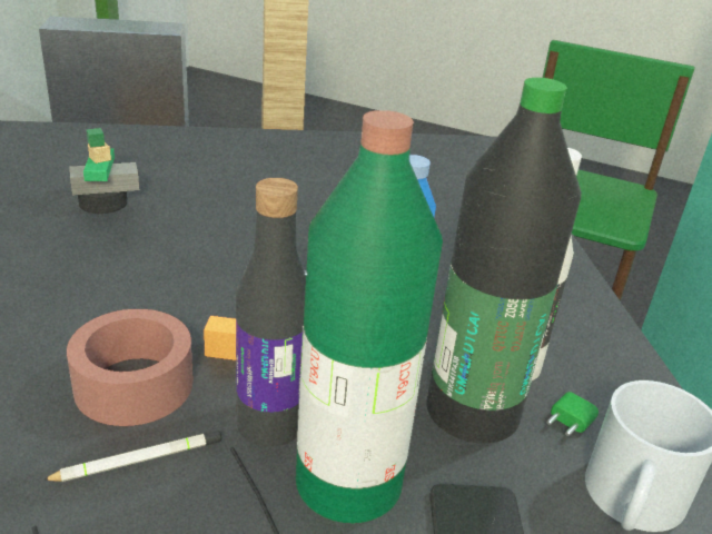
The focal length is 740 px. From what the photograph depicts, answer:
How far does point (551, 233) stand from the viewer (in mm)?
543

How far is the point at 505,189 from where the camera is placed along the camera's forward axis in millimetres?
533

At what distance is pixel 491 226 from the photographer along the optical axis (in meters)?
0.547

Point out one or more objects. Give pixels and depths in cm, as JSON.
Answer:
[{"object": "bottle", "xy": [365, 327], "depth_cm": 47.0}, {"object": "mug", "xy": [656, 466], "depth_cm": 55.2}]

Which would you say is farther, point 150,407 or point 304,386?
point 150,407

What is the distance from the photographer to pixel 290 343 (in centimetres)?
57.6

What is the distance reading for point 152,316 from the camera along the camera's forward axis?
69.2cm

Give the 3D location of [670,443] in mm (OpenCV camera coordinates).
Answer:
(267, 150, 627)

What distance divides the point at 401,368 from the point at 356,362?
33mm

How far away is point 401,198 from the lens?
0.446 m

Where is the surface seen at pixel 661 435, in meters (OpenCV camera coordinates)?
(0.260, 0.144, 0.631)

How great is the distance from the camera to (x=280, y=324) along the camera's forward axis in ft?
1.845

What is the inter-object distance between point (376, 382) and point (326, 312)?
0.200 feet

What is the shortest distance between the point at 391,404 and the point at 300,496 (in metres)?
0.134

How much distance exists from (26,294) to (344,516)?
1.434 ft

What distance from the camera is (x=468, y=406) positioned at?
2.081 feet

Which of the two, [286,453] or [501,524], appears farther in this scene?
[286,453]
